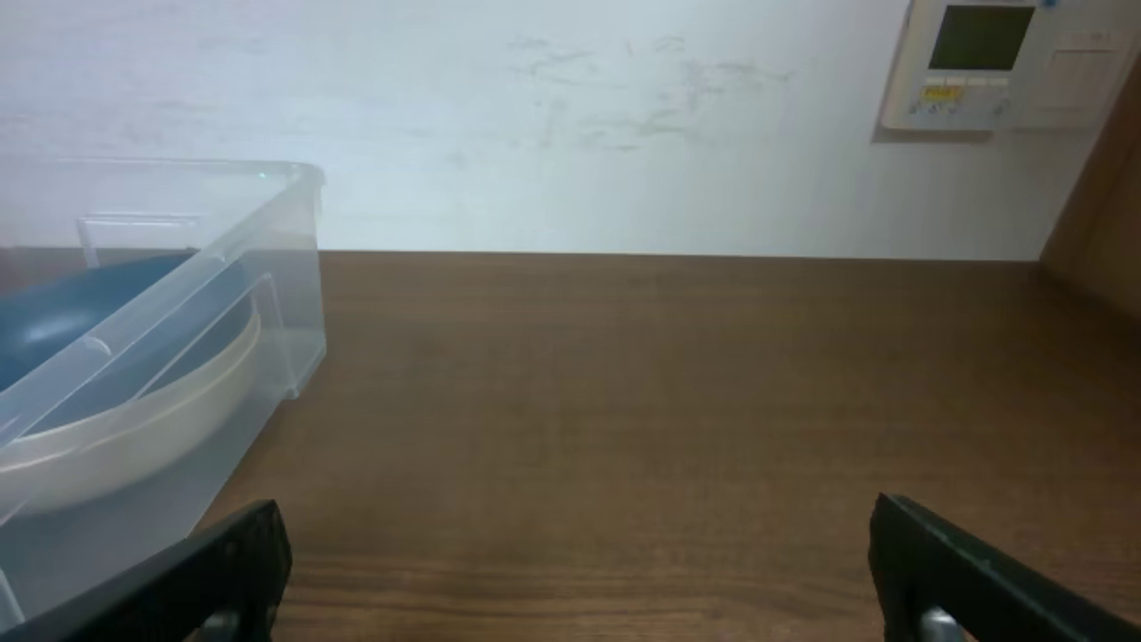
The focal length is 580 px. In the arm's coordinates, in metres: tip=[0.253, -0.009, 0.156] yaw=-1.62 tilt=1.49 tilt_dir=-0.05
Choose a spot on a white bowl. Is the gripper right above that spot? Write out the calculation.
White bowl: pixel (73, 462)
Going straight down, the gripper lands: below the image
Gap right in the image ≈ -0.172 m
Gap up in the image ≈ 0.085 m
Image right, in the arm's axes = (cos(yaw), sin(yaw)) = (cos(-1.62), sin(-1.62)) = (-0.049, -0.999)
Image up, in the arm's axes = (-sin(yaw), cos(yaw)) = (0.999, -0.049)
Move = gap right * image right + gap up * image up = -0.172 * (-0.049, -0.999) + 0.085 * (0.999, -0.049) = (0.093, 0.168) m
Goal = tip + move = (0.253, -0.009) + (0.093, 0.168) = (0.346, 0.159) m
Length of the move = sqrt(0.093^2 + 0.168^2) = 0.192 m
Lined up (within 0.02 m)? 0.192 >= 0.02, so no
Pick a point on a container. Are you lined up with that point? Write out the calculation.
Container: pixel (164, 320)
Going straight down, the gripper lands: below the image
Gap right in the image ≈ -0.164 m
Gap up in the image ≈ 0.138 m
Image right, in the arm's axes = (cos(yaw), sin(yaw)) = (cos(-1.62), sin(-1.62)) = (-0.049, -0.999)
Image up, in the arm's axes = (-sin(yaw), cos(yaw)) = (0.999, -0.049)
Move = gap right * image right + gap up * image up = -0.164 * (-0.049, -0.999) + 0.138 * (0.999, -0.049) = (0.146, 0.157) m
Goal = tip + move = (0.253, -0.009) + (0.146, 0.157) = (0.399, 0.148) m
Length of the move = sqrt(0.146^2 + 0.157^2) = 0.214 m
Lined up (within 0.02 m)? 0.214 >= 0.02, so no
